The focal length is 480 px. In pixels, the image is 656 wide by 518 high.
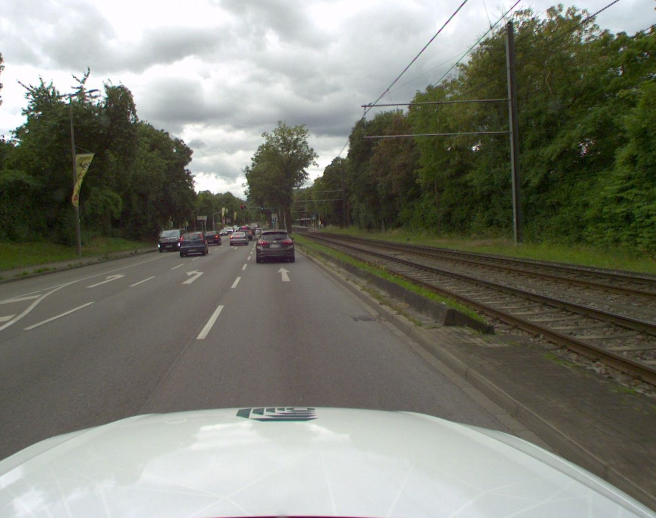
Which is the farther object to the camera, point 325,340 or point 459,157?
point 459,157

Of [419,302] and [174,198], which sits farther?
[174,198]

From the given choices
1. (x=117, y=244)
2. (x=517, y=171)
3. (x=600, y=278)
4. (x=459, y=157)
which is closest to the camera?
(x=600, y=278)

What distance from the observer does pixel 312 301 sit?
34.1ft

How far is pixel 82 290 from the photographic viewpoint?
12.6 m

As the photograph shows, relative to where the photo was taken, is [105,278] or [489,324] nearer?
[489,324]

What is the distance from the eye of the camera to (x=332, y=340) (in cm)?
664

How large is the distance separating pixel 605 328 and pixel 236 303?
6.36 metres

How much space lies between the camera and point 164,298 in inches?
423

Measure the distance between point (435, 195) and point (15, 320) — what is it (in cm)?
3453

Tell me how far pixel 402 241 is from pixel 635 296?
29179 mm

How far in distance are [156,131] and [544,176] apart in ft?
154

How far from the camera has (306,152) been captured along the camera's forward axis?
65.9m

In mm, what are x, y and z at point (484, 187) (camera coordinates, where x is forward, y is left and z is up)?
(28366, -8661, 4075)

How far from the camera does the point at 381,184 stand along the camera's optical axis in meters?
54.0

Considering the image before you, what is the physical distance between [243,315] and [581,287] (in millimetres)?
8329

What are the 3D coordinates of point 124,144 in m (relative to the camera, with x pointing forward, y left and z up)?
(31.72, 14.45, 7.95)

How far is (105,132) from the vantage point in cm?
3275

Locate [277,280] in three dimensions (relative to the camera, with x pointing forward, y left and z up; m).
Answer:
(14.35, 1.62, -0.62)

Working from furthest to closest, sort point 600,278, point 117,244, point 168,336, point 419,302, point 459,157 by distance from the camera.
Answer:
point 117,244 → point 459,157 → point 600,278 → point 419,302 → point 168,336

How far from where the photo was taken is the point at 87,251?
3408 cm

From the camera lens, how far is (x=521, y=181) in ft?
82.3

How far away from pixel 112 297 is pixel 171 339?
516 cm
